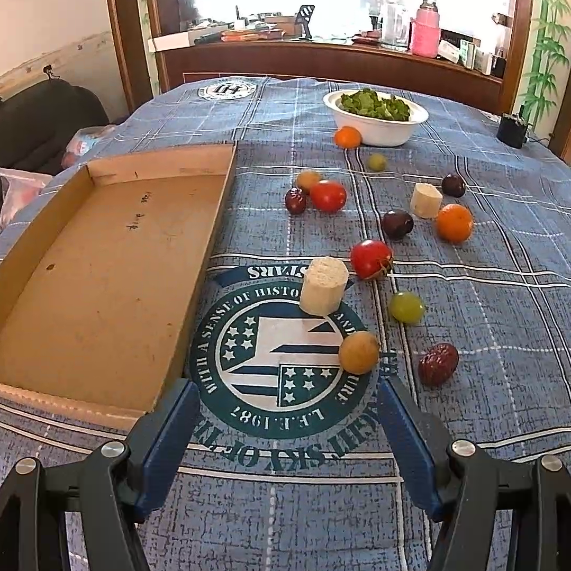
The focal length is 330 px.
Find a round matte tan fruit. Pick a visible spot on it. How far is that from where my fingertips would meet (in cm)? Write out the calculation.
Where the fingertips would meet: at (287, 382), depth ≈ 13.1 cm
Round matte tan fruit: at (361, 348), depth ≈ 18.8 cm
Forward = object depth - fingertip depth = 18.8 - 13.1 = 5.7 cm
Right of the fingertips ≈ 4.4 cm
Down from the fingertips ≈ -0.5 cm
Distance = √(forward² + right² + down²) = √(5.7² + 4.4² + (-0.5)²) = 7.2 cm
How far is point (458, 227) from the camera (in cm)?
26.2
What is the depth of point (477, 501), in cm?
5.2
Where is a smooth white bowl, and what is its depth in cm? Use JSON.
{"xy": [378, 133], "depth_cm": 37.8}
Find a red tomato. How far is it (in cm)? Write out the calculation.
Pixel: (328, 195)
Edges: (310, 196), (346, 196)
Span in the image = 346 - 310 = 36 px
Actual span ≈ 3.4 cm
Depth = focal length × actual span / span in the image = 330 × 3.4 / 36 = 31.2 cm
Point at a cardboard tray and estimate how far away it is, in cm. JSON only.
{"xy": [79, 326], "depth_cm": 21.8}
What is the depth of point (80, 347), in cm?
20.6
